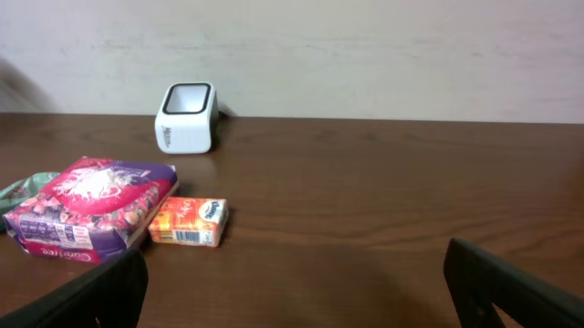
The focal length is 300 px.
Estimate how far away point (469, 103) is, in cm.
55.7
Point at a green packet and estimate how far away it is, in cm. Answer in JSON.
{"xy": [23, 189], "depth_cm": 34.9}
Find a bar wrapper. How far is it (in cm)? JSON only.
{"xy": [189, 220], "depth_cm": 30.6}
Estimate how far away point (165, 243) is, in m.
0.320
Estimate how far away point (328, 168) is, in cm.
44.2
